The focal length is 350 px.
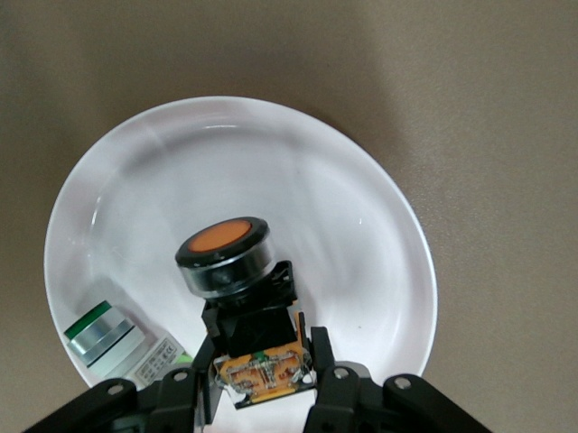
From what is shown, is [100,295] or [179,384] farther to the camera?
[100,295]

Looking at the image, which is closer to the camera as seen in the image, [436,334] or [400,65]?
[400,65]

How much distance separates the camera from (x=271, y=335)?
12.3 cm

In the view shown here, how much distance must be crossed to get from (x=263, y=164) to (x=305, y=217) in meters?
0.031

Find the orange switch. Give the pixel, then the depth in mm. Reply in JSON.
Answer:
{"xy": [223, 258], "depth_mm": 119}

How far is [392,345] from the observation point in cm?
17.0

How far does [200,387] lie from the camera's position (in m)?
0.119

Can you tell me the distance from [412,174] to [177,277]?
0.125 metres

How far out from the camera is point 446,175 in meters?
0.155

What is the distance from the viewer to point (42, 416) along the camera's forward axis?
0.705 ft

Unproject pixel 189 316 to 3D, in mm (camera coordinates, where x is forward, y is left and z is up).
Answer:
(183, 54, -52)

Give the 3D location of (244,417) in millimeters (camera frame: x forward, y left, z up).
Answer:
(192, 26, -111)

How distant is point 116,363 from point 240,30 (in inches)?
6.40

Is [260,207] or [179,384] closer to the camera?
[179,384]

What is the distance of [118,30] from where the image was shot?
0.515 feet

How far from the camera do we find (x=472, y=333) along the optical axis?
6.68 inches

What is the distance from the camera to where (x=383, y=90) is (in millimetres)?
150

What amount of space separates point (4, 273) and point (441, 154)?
23.8 cm
